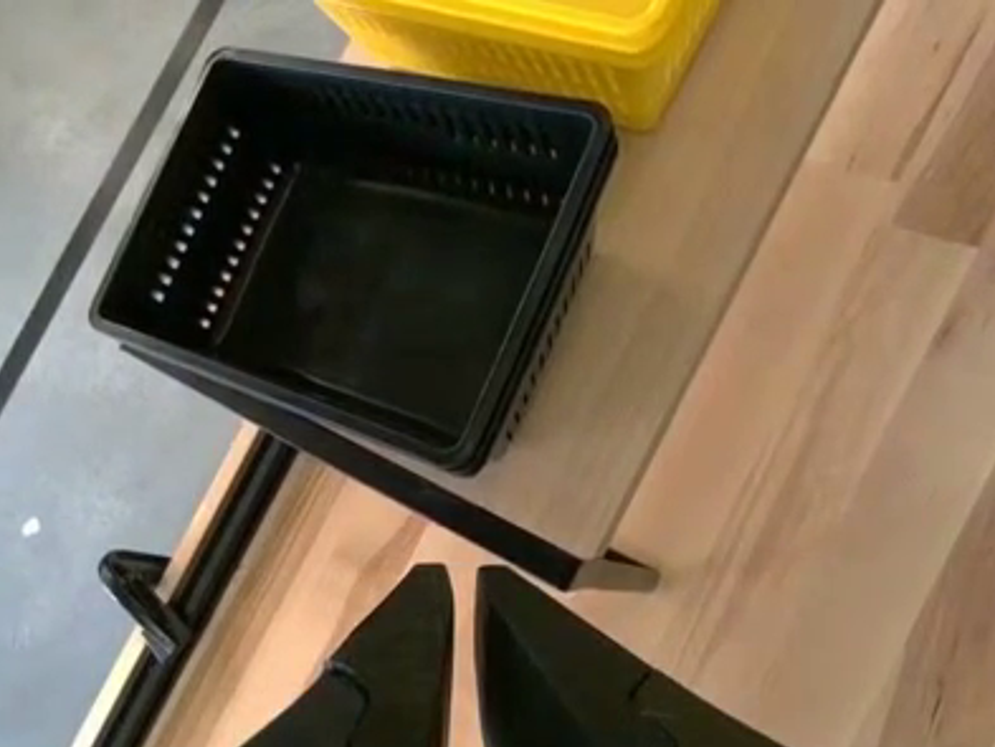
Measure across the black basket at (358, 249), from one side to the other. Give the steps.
Real size ≈ 12.2 cm
Edges: (293, 408), (419, 77)
Size in pixels = √((419 - 293)² + (408 - 77)²) = 354 px
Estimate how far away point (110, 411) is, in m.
1.71
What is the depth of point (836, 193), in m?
0.41
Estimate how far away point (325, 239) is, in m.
0.34
